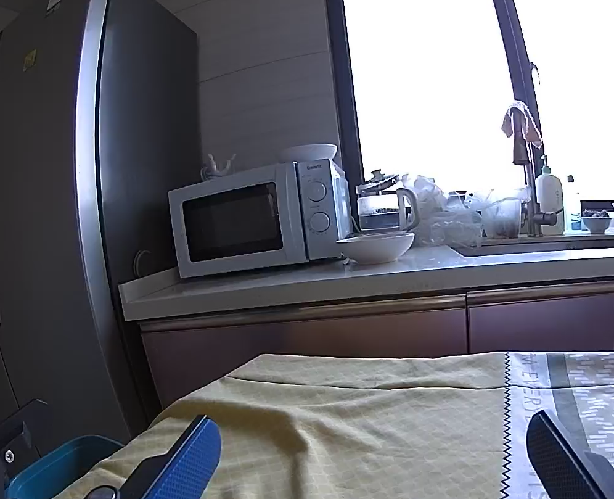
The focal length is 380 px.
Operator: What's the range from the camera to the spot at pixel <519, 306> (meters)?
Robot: 0.622
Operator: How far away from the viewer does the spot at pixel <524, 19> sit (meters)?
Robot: 1.157
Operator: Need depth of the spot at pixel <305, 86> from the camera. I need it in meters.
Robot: 1.261
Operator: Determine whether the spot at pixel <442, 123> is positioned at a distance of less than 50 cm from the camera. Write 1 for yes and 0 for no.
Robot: 0
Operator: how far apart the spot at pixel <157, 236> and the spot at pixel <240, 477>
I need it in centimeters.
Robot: 86.7
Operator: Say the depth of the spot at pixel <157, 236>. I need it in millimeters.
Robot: 1021
